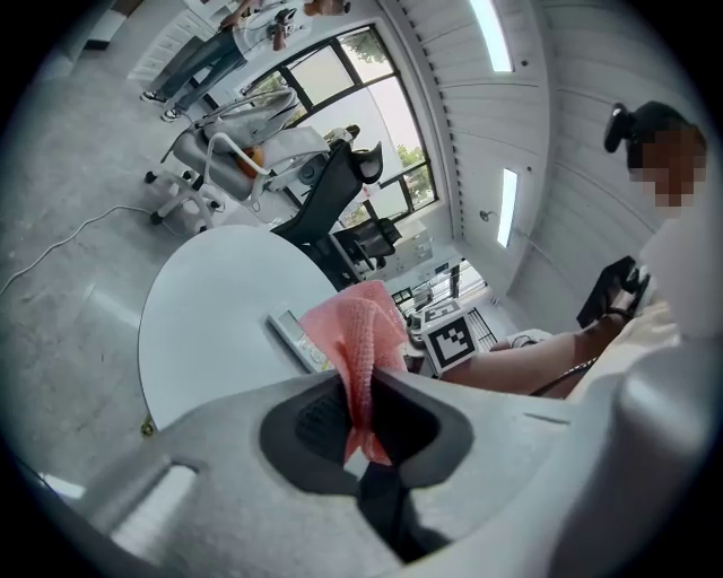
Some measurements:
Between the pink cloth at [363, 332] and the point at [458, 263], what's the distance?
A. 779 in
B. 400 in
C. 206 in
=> C
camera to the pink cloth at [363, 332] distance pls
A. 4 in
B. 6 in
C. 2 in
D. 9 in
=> A
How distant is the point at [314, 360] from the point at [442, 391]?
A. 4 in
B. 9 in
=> B
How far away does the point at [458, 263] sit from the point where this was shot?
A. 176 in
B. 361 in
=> A
